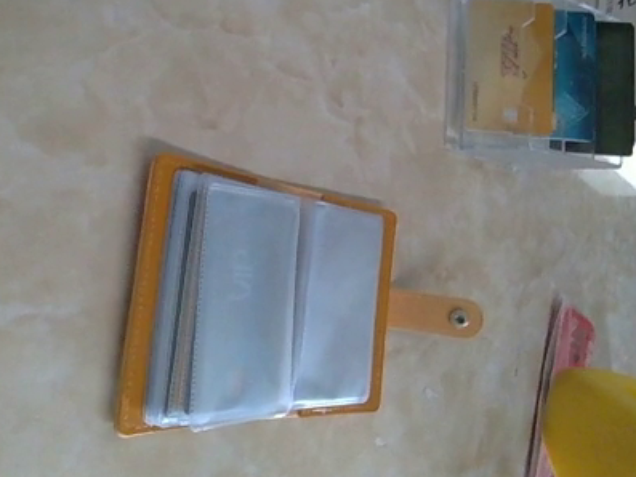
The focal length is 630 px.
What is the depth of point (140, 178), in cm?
24.3
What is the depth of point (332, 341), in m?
0.299
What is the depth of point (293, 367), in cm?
28.1
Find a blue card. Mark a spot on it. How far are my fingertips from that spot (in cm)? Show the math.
Where the fingertips would meet: at (230, 396), depth ≈ 9.4 cm
Blue card: at (575, 69), depth ≈ 40.4 cm
Ahead = object depth - fingertip depth = 40.4 - 9.4 = 31.0 cm
Right of the fingertips ≈ 22.6 cm
Down from the fingertips ≈ -9.7 cm
Straight-line distance = √(ahead² + right² + down²) = √(31.0² + 22.6² + (-9.7)²) = 39.6 cm
